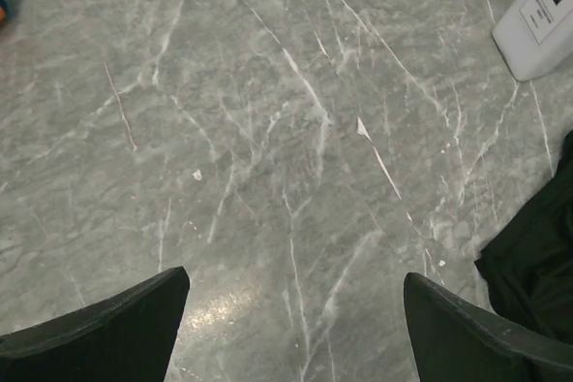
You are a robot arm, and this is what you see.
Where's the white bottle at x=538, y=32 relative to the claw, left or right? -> right
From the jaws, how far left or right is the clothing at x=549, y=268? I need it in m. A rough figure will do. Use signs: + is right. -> 0.24
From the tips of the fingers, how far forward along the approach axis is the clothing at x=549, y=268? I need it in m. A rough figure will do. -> 0.13
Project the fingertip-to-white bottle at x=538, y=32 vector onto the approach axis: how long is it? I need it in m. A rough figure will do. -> 0.33
